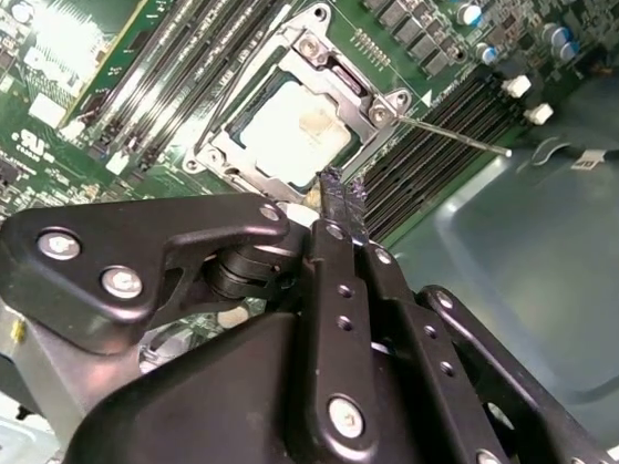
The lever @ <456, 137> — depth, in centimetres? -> Close to 22.4 cm.
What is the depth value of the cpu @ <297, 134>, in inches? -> About 8.3 in.
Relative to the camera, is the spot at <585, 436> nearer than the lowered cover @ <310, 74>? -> yes
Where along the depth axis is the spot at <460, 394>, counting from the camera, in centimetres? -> 7.8 cm, roughly.
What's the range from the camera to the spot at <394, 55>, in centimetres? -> About 20.3 cm.
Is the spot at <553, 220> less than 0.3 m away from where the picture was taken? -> yes
